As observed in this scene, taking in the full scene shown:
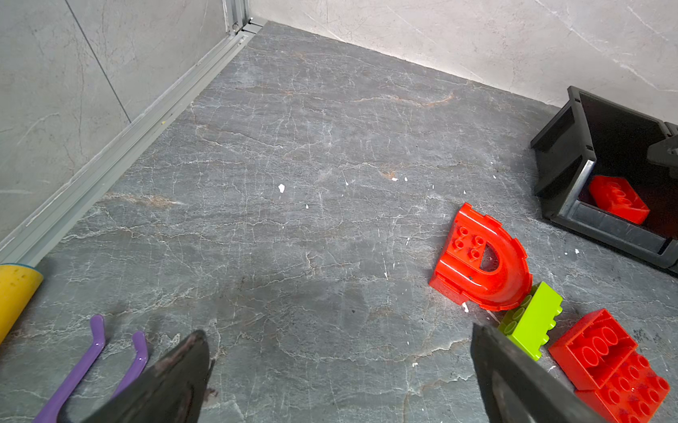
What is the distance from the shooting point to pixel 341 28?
48.4 cm

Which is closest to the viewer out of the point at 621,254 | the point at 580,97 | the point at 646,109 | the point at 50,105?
the point at 50,105

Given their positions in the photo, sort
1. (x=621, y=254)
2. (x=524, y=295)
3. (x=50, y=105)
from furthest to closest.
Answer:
(x=621, y=254), (x=50, y=105), (x=524, y=295)

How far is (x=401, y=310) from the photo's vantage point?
9.35 inches

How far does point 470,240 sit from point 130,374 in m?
0.29

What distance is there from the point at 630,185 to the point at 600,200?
6.4cm

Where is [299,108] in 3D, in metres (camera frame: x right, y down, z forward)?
(-0.052, -0.131, 0.357)

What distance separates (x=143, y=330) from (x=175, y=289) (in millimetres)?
31

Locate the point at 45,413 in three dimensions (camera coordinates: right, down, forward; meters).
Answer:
(-0.172, 0.111, 0.170)

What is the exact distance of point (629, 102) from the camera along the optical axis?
1.516 ft

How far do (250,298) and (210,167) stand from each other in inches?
5.54

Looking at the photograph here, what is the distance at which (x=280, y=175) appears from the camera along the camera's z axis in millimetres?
294

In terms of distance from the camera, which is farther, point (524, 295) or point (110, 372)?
point (524, 295)

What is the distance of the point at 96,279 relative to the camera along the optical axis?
21.6 centimetres

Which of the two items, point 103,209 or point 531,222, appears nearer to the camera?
point 103,209

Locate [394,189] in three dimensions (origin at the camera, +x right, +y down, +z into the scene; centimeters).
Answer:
(6.3, -2.4, 30.6)

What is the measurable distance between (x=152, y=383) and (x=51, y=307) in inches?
8.09

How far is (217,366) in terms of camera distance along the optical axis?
0.20 meters

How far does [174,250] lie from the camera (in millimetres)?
236

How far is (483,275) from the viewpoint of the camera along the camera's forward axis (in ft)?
0.81

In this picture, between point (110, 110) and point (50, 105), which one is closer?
point (50, 105)

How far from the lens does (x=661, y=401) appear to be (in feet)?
0.68

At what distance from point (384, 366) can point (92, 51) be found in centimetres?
41.4
